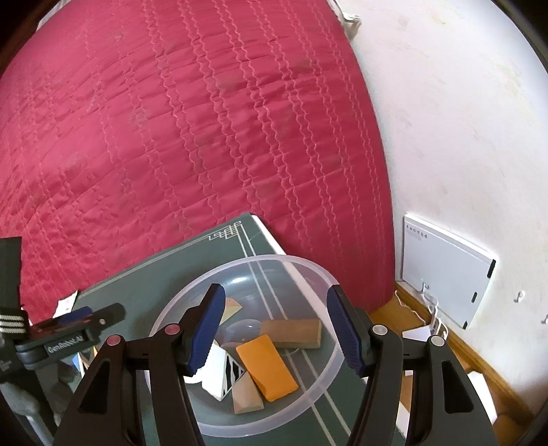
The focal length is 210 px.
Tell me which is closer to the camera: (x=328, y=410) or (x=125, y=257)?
(x=328, y=410)

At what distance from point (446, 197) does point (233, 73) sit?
0.703m

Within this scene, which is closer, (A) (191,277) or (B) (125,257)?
(A) (191,277)

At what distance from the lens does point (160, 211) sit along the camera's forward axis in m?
0.494

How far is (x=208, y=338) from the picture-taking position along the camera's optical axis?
8.5cm

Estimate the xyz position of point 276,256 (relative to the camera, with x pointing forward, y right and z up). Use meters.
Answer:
(0.276, 0.002, -0.031)

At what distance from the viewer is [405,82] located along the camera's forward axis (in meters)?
0.410

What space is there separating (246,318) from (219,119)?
0.457 metres

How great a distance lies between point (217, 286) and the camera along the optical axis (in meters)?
0.112

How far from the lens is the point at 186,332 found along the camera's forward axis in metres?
0.075

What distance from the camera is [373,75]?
1.622ft

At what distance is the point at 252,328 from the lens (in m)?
0.221

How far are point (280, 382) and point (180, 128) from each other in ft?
1.761

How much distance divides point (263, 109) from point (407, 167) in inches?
19.60

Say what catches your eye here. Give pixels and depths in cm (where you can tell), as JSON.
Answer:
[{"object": "white wall", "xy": [462, 137]}, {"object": "orange slab", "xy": [268, 367], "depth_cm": 14.9}, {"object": "brown bar", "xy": [291, 332], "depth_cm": 18.5}, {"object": "flat white box", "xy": [444, 268], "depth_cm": 55.2}, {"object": "clear plastic bowl", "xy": [308, 271]}, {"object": "beige wedge", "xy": [245, 394], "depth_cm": 13.4}]

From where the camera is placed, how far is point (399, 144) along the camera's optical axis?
1.870ft

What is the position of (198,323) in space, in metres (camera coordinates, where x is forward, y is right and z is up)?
(0.082, -0.033, -0.040)

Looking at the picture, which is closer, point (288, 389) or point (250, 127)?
point (288, 389)
